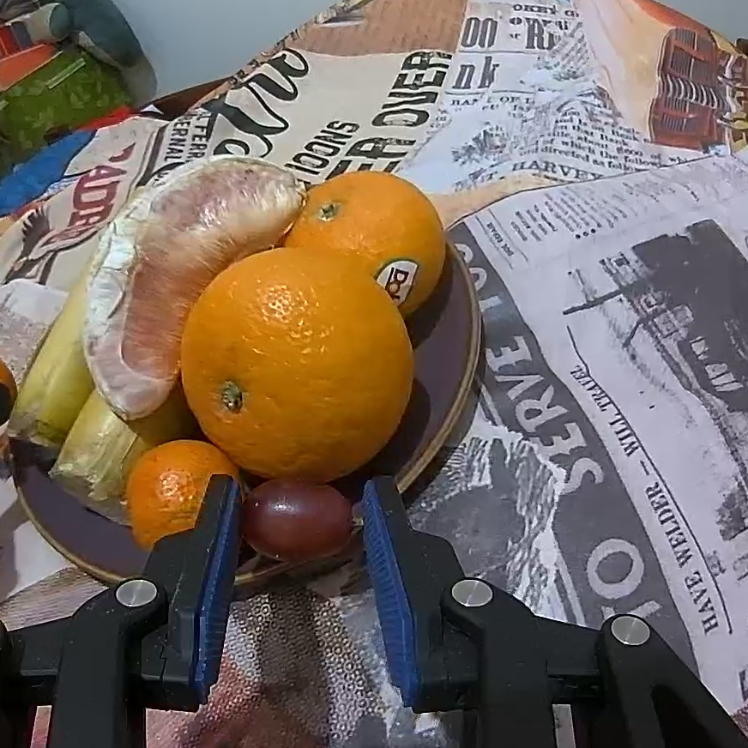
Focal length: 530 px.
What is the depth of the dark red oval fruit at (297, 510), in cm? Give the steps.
Physical size ≈ 1.9 cm
Edge pixels: (297, 481), (297, 559)
Size in the image = 559 - 481 = 78 px
Depth = focal length * physical size / size in the image = 530 * 1.9 / 78 = 12.9 cm
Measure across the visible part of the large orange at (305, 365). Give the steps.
Physical size ≈ 6.2 cm
Edge pixels: (181, 365), (413, 365)
Size in the image = 413 - 181 = 232 px
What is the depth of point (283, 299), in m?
0.13
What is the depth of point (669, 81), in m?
0.27
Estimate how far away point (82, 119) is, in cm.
140.7
